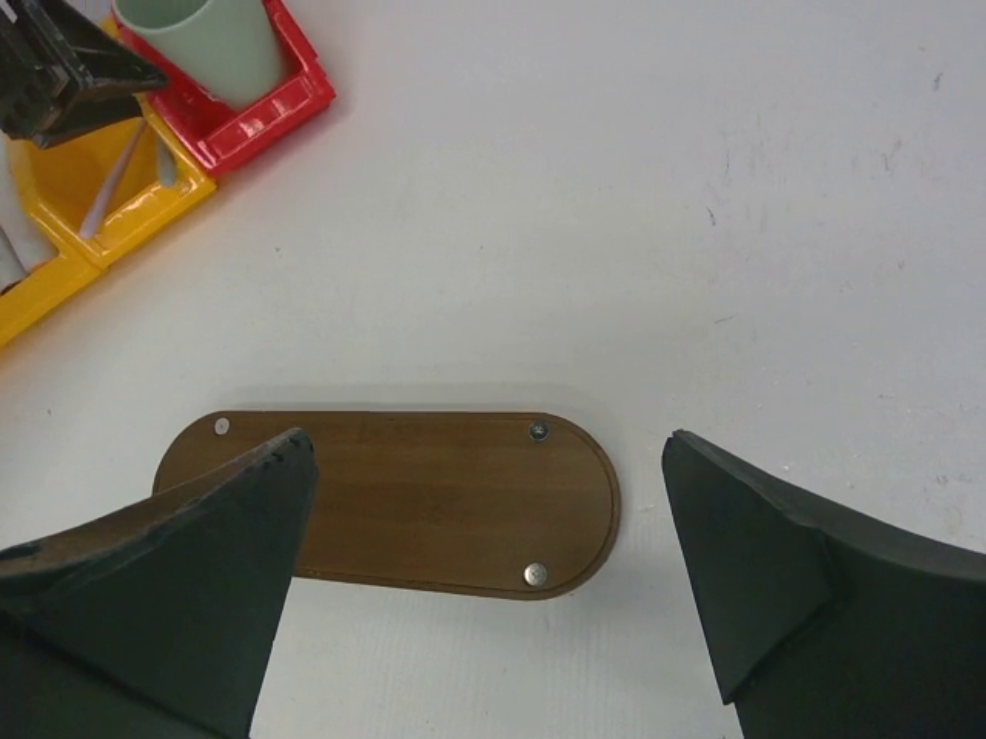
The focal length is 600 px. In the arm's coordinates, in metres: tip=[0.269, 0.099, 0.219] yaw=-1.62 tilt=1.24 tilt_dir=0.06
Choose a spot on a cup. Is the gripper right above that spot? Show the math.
Cup: pixel (221, 42)
Going straight down, the gripper lands at: (594, 517)
Offset right in the image ≈ -0.241 m
Offset up in the image ≈ 0.332 m
Image right, in the arm's axes = (cos(yaw), sin(yaw)) = (cos(-1.62), sin(-1.62)) = (-0.049, -0.999)
Image up, in the arm's axes = (-sin(yaw), cos(yaw)) = (0.999, -0.049)
Move = offset right × image right + offset up × image up = -0.241 × (-0.049, -0.999) + 0.332 × (0.999, -0.049) = (0.343, 0.224) m
Goal = tip + move = (0.269, 0.099) + (0.343, 0.224) = (0.612, 0.323) m
Length of the move = √(0.343² + 0.224²) = 0.410 m
Lined up (within 0.02 m)? 0.410 ≥ 0.02, so no
